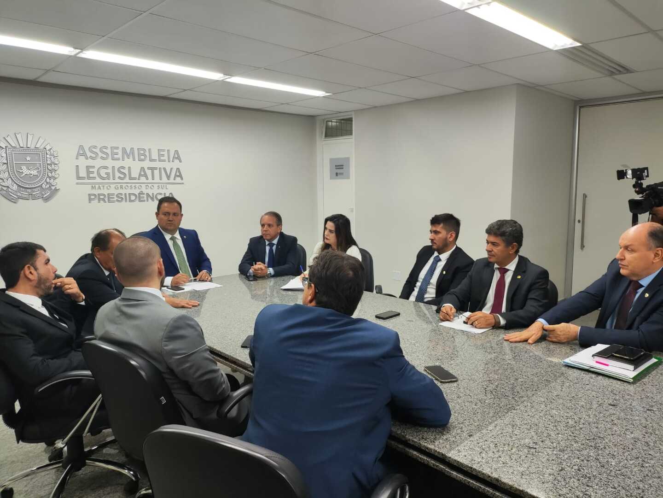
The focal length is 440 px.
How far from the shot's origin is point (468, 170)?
508 cm

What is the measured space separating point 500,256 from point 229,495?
2064 millimetres

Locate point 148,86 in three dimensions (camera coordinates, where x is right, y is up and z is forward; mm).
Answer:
(-1918, 1699, 4555)

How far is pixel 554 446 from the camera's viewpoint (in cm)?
124

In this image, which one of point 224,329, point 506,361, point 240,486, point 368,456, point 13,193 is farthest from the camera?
point 13,193

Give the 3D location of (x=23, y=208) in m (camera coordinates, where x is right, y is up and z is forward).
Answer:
(-3.03, 0.40, 4.29)

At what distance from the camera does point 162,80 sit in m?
4.29

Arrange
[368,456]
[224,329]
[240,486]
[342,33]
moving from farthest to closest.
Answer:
[342,33]
[224,329]
[368,456]
[240,486]

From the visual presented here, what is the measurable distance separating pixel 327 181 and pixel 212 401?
17.3ft

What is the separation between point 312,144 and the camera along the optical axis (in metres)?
6.90

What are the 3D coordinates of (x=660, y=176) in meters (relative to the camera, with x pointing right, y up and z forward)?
(3.79, 0.83, 5.01)

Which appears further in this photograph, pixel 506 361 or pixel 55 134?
pixel 55 134

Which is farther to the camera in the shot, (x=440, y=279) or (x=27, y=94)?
(x=27, y=94)

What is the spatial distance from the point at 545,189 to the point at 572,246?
3.53ft

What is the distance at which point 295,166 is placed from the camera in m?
6.70

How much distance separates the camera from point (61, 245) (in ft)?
15.0

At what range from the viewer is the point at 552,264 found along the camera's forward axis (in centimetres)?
558

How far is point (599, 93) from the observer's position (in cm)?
504

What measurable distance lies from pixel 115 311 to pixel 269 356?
863mm

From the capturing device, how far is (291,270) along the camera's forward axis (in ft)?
13.3

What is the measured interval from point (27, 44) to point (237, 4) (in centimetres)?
181

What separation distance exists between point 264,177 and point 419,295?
3.65 meters

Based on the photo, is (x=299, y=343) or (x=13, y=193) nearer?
(x=299, y=343)
